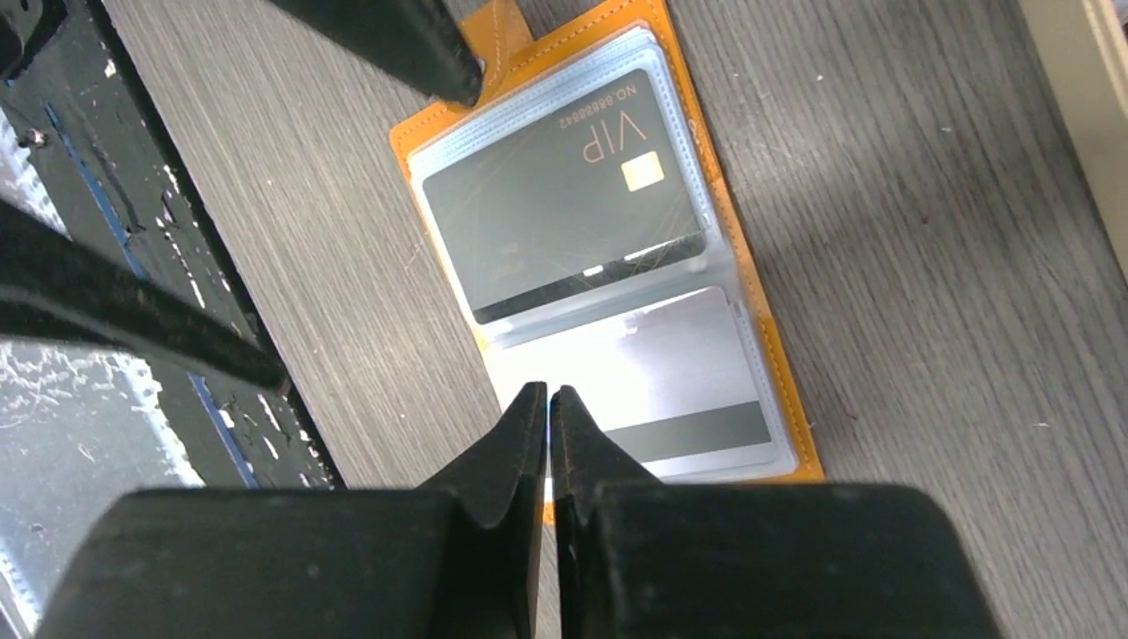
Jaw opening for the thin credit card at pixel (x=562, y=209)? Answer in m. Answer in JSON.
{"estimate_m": 0.053}
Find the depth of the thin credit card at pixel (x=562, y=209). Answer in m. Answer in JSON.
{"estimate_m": 0.176}
